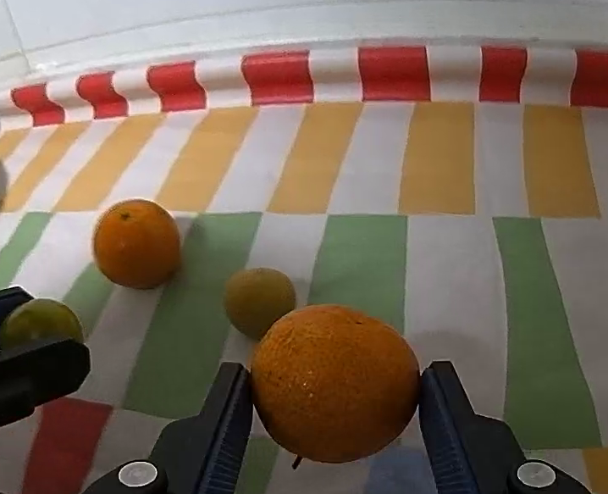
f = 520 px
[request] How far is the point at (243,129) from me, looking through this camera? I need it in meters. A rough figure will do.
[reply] The camera is separated from the point at (243,129) by 0.33 m.
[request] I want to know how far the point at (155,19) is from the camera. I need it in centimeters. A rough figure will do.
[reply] In this image, the depth of the point at (155,19) is roughly 34 cm.
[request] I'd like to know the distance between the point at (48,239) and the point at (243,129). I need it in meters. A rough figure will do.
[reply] Measured point to point, the point at (48,239) and the point at (243,129) are 0.14 m apart.
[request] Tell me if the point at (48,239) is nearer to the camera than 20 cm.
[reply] no
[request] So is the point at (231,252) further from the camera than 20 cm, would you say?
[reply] yes
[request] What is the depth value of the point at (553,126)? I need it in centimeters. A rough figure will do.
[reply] The point at (553,126) is at a depth of 28 cm.
